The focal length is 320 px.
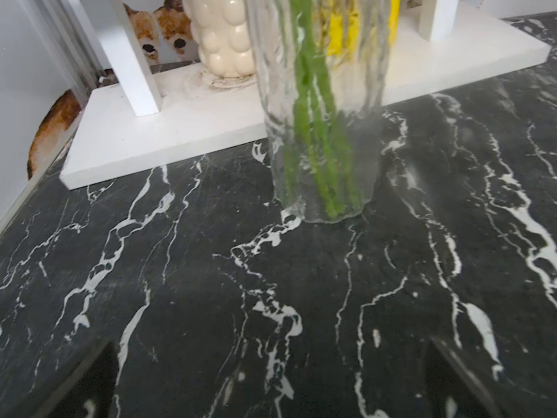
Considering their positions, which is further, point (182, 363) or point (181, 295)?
point (181, 295)

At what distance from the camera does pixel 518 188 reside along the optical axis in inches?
8.85

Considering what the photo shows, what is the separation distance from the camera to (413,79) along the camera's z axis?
29.9cm

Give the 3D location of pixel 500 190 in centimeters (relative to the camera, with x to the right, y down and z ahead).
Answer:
(15.2, -1.3, 22.6)

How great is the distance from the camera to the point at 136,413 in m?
0.175

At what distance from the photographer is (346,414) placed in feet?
0.536

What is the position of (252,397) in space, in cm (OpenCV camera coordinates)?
(-1.4, 8.7, 17.3)

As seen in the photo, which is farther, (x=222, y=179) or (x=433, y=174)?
(x=222, y=179)

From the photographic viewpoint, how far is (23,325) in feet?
0.695

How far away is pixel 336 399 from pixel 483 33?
0.355 metres

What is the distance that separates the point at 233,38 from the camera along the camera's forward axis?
0.996 ft

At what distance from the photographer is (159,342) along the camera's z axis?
0.195 meters

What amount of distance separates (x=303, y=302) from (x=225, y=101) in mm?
204

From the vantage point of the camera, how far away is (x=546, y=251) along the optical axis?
0.644 ft

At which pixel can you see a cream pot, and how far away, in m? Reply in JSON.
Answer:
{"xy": [222, 33], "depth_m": 0.307}

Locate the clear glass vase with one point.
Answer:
(320, 89)

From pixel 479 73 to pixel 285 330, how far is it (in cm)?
28.5

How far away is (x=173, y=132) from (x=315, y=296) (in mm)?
195

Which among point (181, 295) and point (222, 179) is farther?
point (222, 179)
